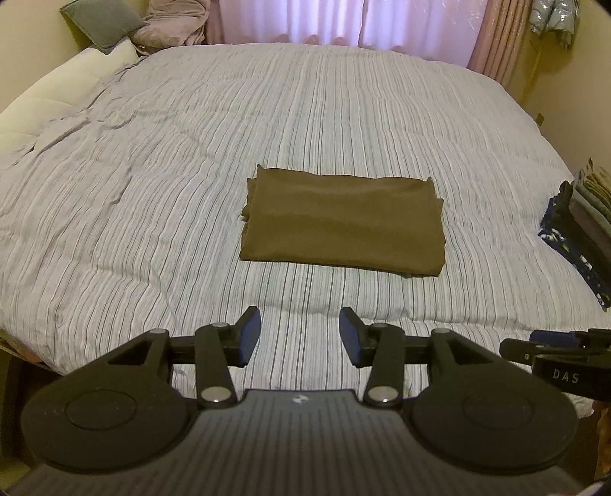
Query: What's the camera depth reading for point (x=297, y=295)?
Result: about 43.0 cm
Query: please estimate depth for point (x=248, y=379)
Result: about 34.3 cm
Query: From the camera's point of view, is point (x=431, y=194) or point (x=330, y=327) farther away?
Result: point (x=431, y=194)
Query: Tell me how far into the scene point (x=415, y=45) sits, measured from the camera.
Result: about 146.1 cm
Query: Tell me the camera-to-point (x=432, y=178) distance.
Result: about 61.7 cm
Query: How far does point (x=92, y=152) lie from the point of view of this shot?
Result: about 60.9 cm
